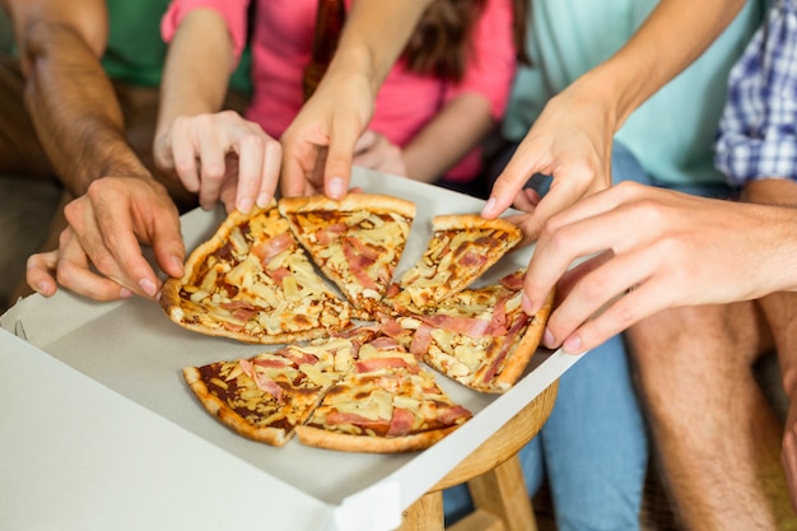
[INFO] the pizza slice at pixel (255, 285) width estimate: 11 cm
[INFO] the pizza at pixel (325, 339) real-world length: 28 cm
[INFO] the pizza at pixel (325, 339) depth value: 108 cm
